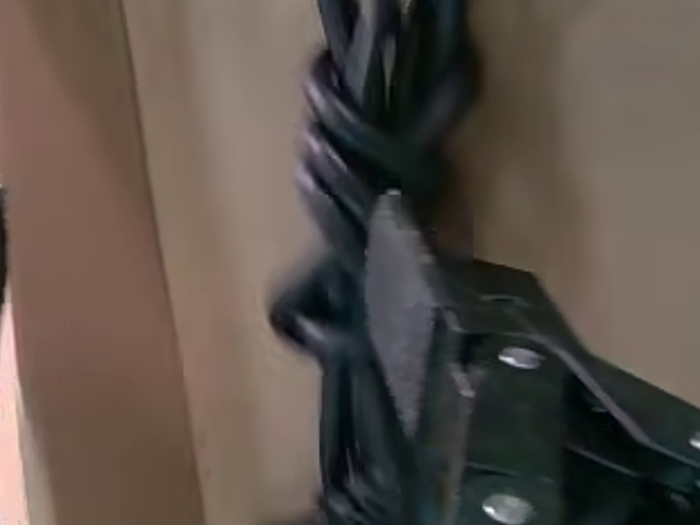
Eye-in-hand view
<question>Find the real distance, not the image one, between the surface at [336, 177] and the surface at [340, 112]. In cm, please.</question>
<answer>1.4 cm</answer>
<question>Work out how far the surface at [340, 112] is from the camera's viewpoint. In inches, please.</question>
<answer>8.4 in</answer>
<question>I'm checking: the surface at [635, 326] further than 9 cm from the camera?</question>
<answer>Yes</answer>
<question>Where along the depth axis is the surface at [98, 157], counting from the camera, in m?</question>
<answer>0.289 m</answer>
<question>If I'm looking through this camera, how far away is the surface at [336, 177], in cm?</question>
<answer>21.4 cm</answer>
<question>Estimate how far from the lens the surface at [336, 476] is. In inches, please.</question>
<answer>9.2 in</answer>
